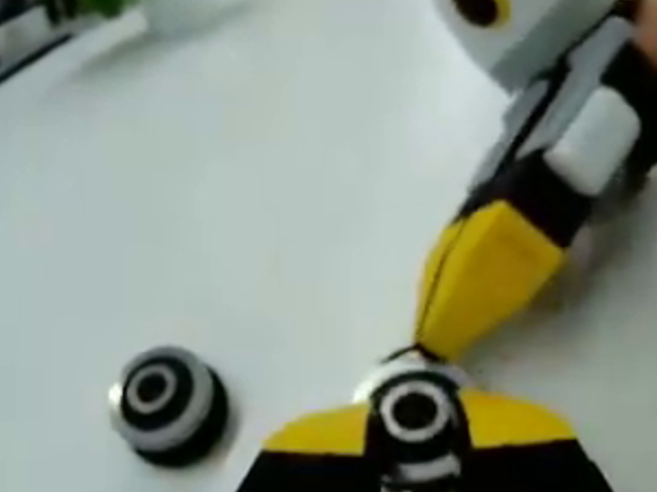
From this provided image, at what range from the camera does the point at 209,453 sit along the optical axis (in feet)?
0.49

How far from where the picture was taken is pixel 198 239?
0.24m

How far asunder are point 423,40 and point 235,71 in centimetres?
18.9

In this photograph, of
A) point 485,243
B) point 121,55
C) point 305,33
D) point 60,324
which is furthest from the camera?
point 121,55

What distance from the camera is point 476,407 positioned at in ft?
0.34

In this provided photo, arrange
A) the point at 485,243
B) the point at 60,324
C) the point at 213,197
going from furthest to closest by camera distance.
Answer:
the point at 213,197
the point at 60,324
the point at 485,243

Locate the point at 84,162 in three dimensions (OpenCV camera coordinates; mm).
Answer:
(-213, -64, 357)

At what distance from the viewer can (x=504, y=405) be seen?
0.10m

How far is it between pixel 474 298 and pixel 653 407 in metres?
0.07

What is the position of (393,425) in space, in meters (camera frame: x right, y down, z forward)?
(0.017, 0.051, 0.124)

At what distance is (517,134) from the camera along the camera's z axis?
16.8 cm

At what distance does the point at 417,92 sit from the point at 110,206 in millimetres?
230

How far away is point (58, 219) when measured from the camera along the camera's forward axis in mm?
296

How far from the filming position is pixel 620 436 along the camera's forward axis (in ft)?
0.38

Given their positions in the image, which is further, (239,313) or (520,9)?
(239,313)

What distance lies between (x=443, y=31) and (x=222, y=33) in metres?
0.33

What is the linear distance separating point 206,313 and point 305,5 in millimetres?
564

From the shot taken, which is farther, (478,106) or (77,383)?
(478,106)

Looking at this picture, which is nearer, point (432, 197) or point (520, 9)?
point (520, 9)

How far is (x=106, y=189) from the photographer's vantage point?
1.016ft

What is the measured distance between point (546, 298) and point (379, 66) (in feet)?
0.89

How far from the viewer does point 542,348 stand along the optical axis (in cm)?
14.8

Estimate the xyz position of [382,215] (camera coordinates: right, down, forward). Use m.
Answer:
(0.026, -0.015, 0.222)
